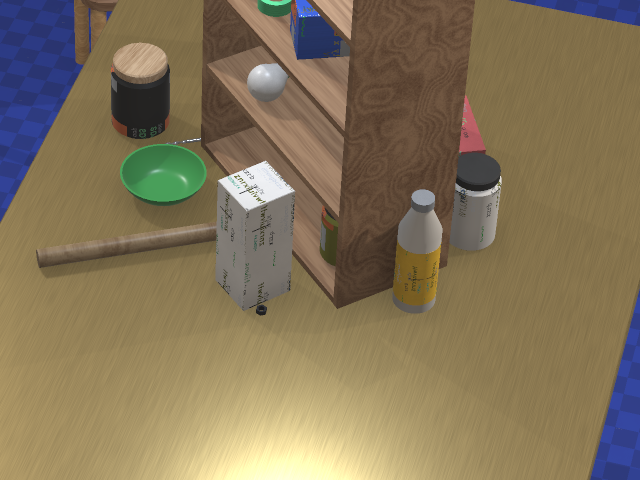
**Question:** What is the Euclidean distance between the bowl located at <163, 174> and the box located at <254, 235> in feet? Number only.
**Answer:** 1.0

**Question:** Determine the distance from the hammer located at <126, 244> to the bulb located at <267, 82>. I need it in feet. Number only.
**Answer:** 0.9

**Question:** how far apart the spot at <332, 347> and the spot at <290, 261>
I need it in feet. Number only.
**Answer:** 0.4

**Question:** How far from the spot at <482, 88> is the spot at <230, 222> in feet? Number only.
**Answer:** 1.9

